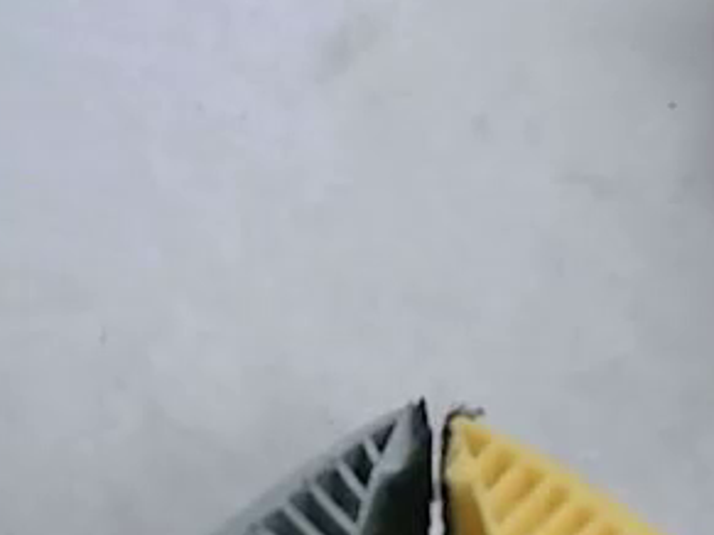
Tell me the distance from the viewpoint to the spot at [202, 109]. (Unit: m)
approx. 0.263 meters
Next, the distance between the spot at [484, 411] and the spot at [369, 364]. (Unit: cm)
approx. 2.5 centimeters
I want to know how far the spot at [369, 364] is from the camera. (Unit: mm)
approx. 214 millimeters
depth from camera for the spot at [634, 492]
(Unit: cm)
approx. 18.7 centimeters
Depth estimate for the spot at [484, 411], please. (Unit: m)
approx. 0.202 meters
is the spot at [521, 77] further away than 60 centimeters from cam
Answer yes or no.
no
